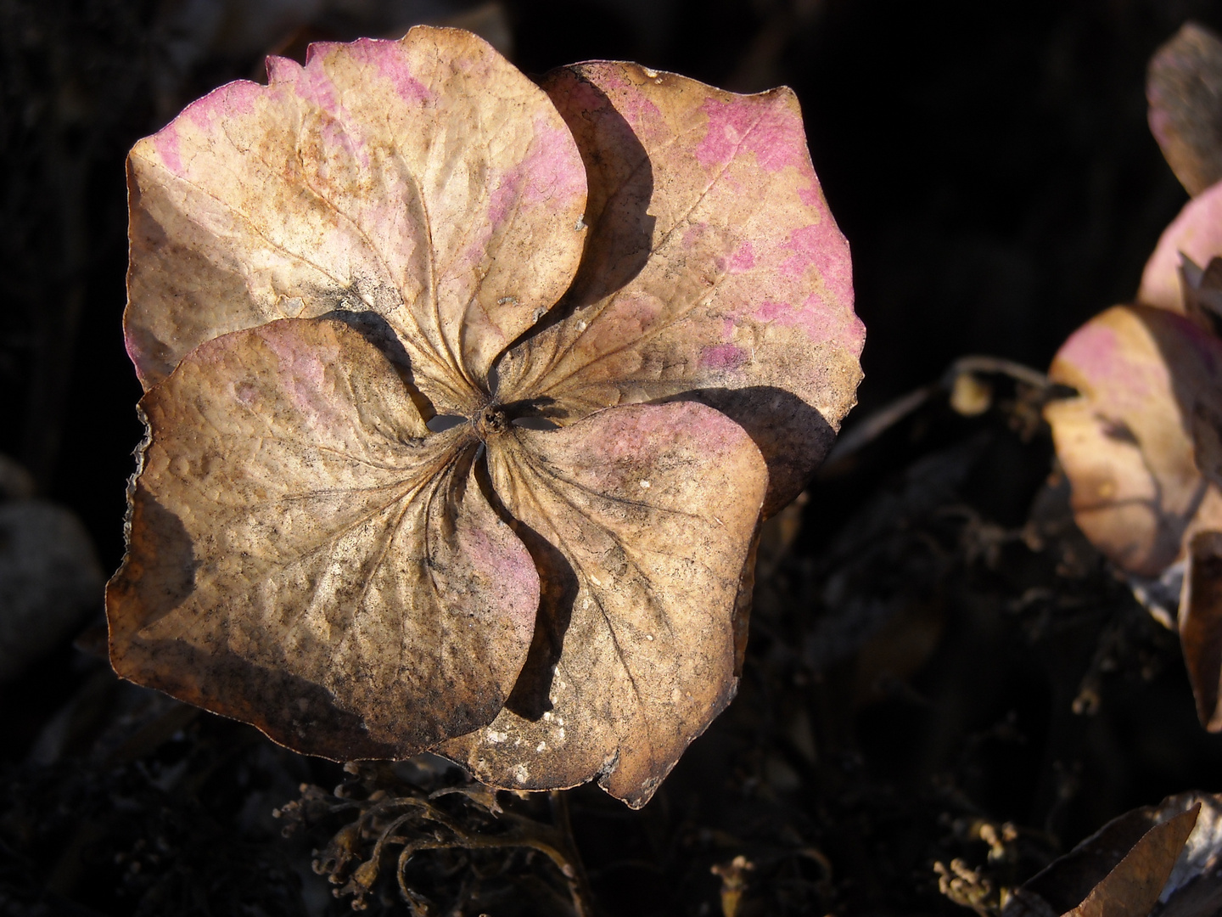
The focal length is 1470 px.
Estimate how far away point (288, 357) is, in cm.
6.4
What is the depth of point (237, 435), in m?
0.064
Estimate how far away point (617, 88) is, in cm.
6.4
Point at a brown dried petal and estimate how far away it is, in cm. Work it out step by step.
Position in the image: (361, 207)
Edge pixels: (133, 233), (585, 181)
Span in the image = √((585 − 133)² + (233 − 181)²) = 455 px
Physical span ≈ 2.0 cm
Depth = focal length × physical span / span in the image = 1470 × 2.0 / 455 = 6.5 cm
